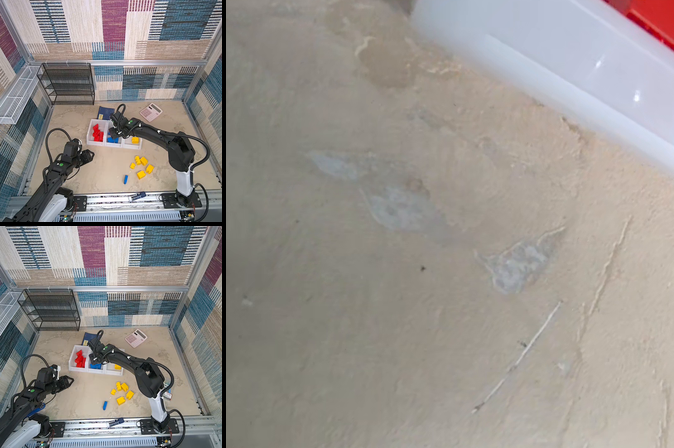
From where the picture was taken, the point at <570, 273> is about 0.181 m away.
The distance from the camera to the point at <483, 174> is 0.178 m.
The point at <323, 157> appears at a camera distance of 0.167 m.
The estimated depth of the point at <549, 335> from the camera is 0.177 m.
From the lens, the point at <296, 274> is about 0.162 m away.
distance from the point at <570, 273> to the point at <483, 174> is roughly 0.039 m
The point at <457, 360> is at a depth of 0.169 m.
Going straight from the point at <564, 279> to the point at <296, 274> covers 0.074 m.
